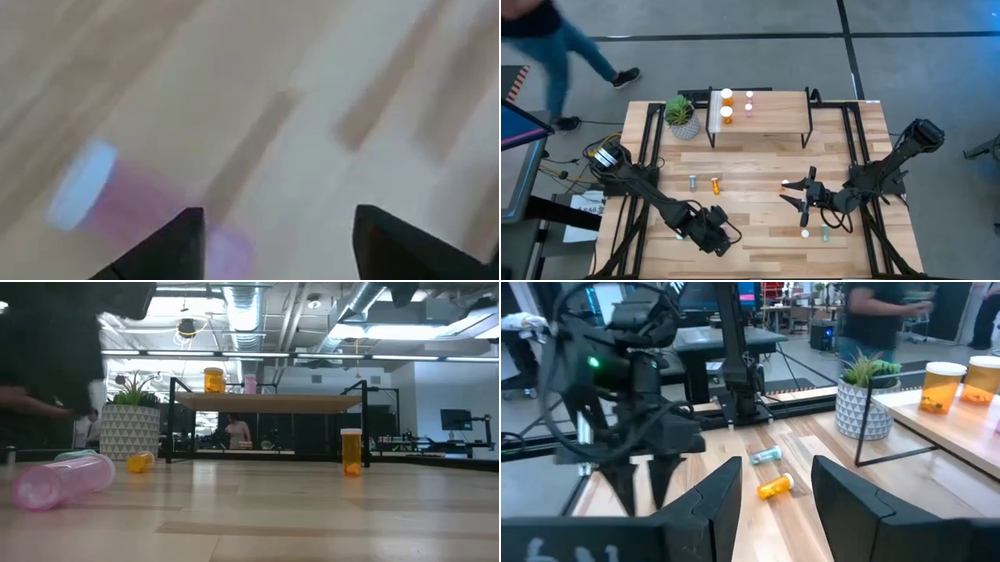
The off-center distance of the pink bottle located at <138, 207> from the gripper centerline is 4.5 cm left.
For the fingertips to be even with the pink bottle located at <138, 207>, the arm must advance 5.0 cm.
